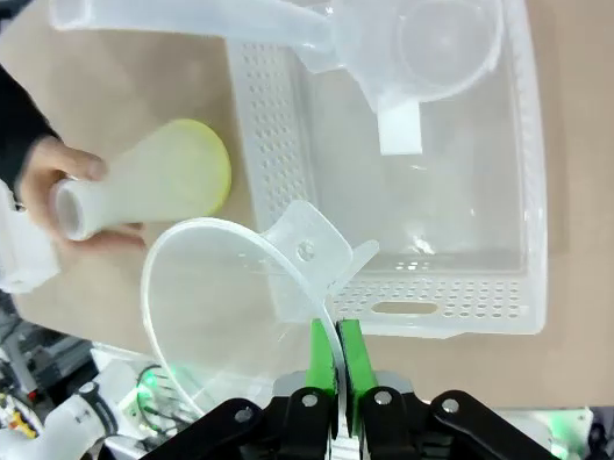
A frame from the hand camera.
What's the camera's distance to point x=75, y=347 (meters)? Looks like 1.81 meters.
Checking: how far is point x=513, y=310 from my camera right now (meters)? Close to 0.28 meters.
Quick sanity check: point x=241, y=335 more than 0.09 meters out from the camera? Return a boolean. true
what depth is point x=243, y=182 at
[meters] Its depth is about 0.42 meters.
